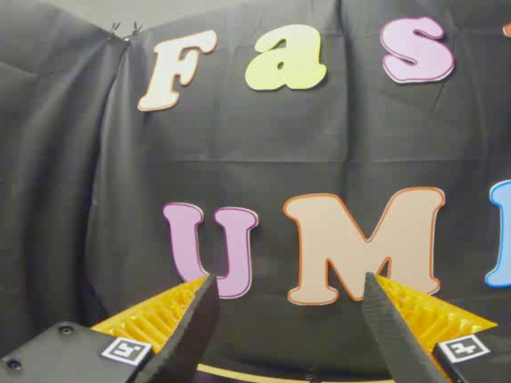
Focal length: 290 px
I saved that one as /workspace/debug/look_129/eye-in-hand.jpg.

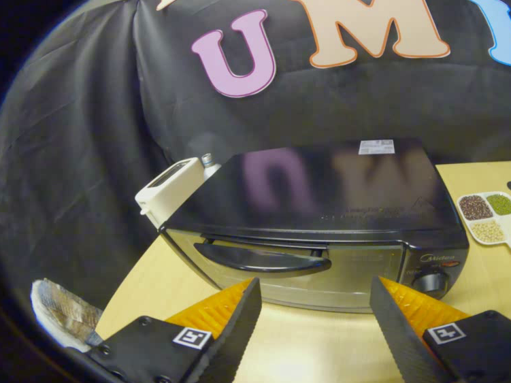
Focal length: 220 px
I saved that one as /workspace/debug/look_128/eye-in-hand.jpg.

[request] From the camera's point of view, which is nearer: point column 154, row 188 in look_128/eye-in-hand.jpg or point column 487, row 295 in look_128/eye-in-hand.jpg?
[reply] point column 487, row 295 in look_128/eye-in-hand.jpg
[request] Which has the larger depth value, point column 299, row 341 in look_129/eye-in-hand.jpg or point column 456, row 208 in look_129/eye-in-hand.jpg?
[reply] point column 299, row 341 in look_129/eye-in-hand.jpg
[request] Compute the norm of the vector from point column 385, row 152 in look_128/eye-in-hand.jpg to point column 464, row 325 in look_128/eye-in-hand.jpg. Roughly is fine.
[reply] 25 cm
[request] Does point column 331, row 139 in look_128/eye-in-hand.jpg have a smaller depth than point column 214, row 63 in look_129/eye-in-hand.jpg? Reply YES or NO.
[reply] YES
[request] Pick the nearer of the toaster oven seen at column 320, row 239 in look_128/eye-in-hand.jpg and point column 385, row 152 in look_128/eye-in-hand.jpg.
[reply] the toaster oven seen at column 320, row 239 in look_128/eye-in-hand.jpg
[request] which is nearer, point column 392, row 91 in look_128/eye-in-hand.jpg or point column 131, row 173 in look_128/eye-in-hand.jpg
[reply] point column 392, row 91 in look_128/eye-in-hand.jpg
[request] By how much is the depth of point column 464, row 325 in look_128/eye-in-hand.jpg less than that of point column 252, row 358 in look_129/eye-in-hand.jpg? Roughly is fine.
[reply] 67 cm
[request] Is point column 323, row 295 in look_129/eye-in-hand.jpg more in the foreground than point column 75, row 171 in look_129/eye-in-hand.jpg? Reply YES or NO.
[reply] YES
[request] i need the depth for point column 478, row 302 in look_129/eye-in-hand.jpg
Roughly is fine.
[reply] 50 cm
